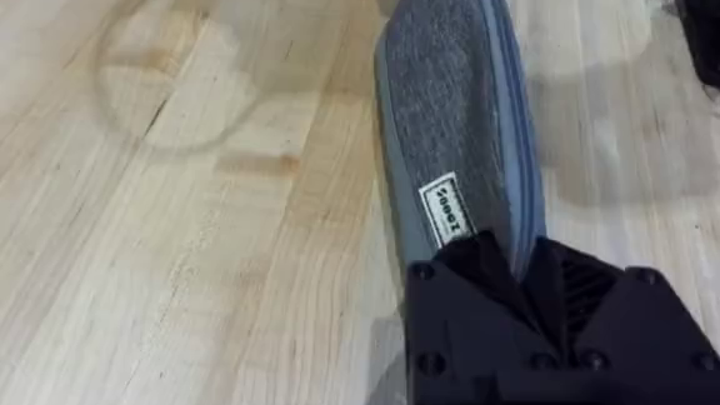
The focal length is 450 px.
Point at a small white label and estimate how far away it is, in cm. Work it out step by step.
Position in the image: (443, 200)
Edge pixels: (428, 215), (462, 204)
Size in the image = sqrt((462 - 428)**2 + (215 - 204)**2) = 36 px
Actual size ~ 1.6 cm
Distance = focal length * actual size / size in the image = 450 * 1.6 / 36 = 20.0 cm
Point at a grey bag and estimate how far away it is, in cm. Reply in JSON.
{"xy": [465, 179], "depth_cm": 19.9}
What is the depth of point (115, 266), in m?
0.227
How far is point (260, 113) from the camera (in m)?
0.287
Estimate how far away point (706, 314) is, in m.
0.264
